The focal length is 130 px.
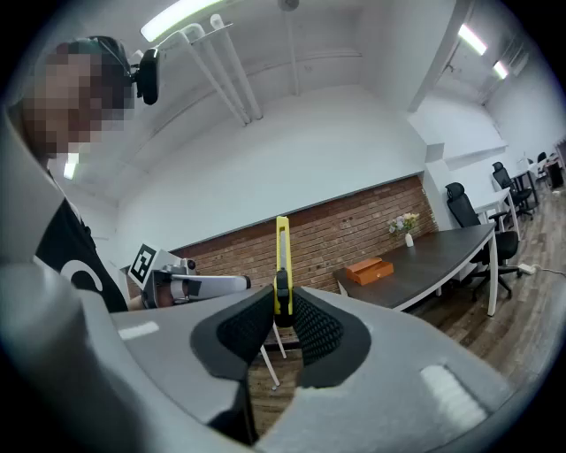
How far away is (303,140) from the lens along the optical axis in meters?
1.31

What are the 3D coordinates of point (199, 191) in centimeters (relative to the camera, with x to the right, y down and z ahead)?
(-102.7, -39.2, 145.6)

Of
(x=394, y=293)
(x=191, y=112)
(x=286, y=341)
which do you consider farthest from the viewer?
(x=191, y=112)

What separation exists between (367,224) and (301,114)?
4.941 feet

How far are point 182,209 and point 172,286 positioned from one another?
177.4 cm

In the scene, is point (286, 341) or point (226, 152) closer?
point (286, 341)

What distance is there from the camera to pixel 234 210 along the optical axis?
1.32m

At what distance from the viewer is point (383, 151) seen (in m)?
1.13

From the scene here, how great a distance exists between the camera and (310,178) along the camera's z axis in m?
1.23

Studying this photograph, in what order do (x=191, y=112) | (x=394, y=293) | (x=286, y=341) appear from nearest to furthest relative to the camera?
1. (x=394, y=293)
2. (x=286, y=341)
3. (x=191, y=112)

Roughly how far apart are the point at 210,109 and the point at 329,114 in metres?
1.66

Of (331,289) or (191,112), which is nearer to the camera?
(331,289)

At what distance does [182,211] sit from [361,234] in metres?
2.08

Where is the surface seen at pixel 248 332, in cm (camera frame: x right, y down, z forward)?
(-2.2, 6.9, 7.0)

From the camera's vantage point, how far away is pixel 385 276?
66.6cm

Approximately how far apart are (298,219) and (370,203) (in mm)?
771

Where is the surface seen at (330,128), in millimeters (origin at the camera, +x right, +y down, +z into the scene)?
(534, -1078, 1283)

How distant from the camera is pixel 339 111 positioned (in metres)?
1.31

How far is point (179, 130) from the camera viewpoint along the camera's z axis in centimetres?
150.0

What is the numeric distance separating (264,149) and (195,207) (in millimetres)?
1054

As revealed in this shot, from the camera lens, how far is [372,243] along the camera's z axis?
1.15 meters

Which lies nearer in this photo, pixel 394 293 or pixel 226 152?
pixel 394 293

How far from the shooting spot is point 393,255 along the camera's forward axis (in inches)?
37.52
